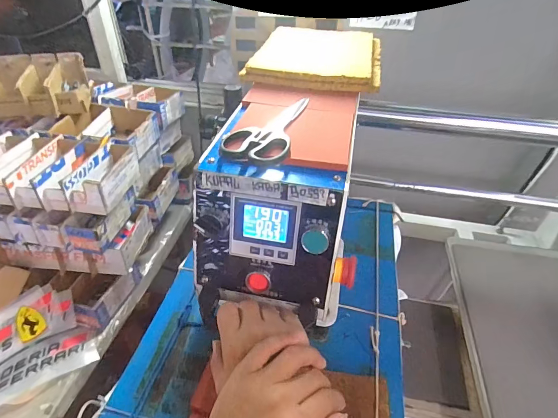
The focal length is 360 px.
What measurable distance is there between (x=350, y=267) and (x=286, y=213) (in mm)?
108

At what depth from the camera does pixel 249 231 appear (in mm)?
370

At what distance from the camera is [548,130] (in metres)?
0.795

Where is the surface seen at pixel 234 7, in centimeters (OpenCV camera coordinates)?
(-11.6, -52.4, 92.8)

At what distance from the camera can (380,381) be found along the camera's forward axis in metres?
0.508

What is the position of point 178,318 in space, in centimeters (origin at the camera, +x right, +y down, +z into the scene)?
(-16.6, 18.1, 59.0)

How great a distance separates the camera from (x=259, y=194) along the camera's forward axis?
0.353m

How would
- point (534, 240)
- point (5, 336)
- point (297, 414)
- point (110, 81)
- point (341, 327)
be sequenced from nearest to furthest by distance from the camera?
1. point (297, 414)
2. point (341, 327)
3. point (5, 336)
4. point (534, 240)
5. point (110, 81)

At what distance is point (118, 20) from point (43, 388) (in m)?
0.986

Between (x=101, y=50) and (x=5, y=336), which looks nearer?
(x=5, y=336)

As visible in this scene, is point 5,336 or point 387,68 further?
point 387,68

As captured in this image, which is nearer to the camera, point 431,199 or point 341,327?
point 341,327

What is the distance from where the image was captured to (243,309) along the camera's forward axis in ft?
1.222

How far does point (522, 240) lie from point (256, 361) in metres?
1.042

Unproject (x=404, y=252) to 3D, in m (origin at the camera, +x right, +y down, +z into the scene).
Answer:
(0.436, 0.151, 1.238)

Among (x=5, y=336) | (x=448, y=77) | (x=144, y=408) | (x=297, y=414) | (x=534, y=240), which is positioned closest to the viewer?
(x=297, y=414)

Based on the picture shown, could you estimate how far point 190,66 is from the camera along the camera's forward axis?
129.5cm

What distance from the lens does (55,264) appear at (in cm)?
79.4

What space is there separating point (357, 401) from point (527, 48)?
0.867m

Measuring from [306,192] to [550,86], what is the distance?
34.46 inches

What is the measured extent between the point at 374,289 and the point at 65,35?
85.36 inches

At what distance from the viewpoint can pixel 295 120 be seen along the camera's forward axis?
42.8cm

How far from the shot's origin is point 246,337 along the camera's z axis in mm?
341
